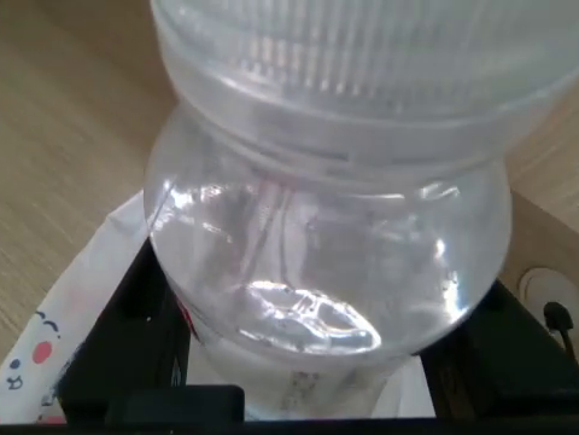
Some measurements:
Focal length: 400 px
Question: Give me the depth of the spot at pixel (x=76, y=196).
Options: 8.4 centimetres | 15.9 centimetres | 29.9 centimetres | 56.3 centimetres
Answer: 29.9 centimetres

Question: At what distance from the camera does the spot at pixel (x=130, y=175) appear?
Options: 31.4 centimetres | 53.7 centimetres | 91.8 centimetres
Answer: 31.4 centimetres

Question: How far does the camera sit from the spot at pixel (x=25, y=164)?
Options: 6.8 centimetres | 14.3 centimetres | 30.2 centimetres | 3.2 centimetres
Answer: 30.2 centimetres

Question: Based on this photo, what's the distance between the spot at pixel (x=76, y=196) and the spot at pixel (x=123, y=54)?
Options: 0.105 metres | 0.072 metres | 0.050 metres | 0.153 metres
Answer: 0.153 metres

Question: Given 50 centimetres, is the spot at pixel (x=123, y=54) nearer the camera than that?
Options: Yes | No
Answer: Yes

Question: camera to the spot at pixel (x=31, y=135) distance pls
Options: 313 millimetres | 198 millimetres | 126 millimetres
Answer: 313 millimetres

